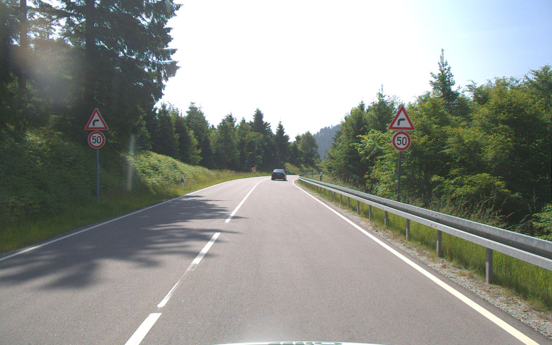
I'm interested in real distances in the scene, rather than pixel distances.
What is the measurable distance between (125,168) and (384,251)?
72.4 ft

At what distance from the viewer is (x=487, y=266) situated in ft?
23.2

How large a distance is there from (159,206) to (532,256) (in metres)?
14.9

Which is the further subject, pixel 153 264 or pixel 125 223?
pixel 125 223

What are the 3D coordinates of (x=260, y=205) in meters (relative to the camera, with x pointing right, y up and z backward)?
(-0.80, -1.34, -18.24)

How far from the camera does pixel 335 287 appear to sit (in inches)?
237

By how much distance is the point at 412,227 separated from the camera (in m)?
11.2

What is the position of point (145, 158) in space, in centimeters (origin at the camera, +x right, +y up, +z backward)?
(-961, 75, -3306)

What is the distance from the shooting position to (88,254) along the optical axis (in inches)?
334

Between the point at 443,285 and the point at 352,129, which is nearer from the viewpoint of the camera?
the point at 443,285

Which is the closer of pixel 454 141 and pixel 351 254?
pixel 351 254

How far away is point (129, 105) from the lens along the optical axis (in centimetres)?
2752

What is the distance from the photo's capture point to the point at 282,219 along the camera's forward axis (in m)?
13.6

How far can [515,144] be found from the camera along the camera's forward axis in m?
19.5

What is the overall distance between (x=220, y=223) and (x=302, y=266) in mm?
5382

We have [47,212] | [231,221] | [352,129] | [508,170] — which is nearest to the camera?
[231,221]

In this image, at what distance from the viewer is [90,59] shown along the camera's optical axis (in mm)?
27182

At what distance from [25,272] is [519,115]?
18913 mm

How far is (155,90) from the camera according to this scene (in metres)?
29.1

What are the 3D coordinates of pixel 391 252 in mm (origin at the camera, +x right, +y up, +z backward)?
(2023, -1443, -8490)

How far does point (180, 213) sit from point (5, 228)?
5573mm

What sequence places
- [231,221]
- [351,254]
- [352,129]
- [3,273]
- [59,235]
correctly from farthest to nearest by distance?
[352,129] > [231,221] > [59,235] > [351,254] > [3,273]

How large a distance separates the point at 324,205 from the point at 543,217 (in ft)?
24.8
